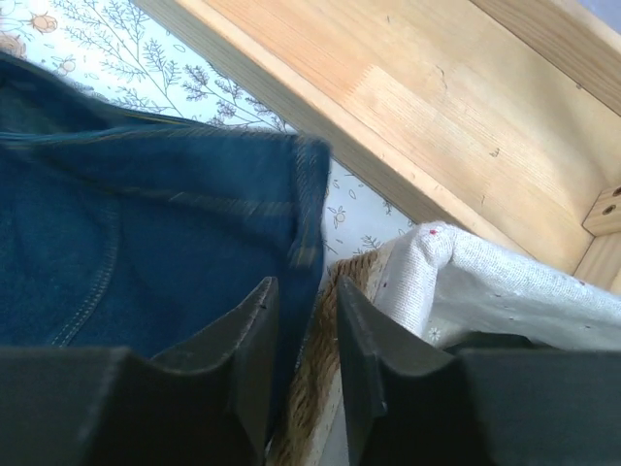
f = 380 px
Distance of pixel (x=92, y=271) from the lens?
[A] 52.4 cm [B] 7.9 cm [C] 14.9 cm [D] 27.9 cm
D
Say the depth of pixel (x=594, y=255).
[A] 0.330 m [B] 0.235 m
A
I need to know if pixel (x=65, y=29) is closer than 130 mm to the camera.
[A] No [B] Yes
A
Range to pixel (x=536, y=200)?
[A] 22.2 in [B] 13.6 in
B
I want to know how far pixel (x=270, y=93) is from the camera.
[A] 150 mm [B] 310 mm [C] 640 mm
B
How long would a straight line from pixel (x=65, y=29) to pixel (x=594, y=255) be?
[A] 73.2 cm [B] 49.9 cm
B
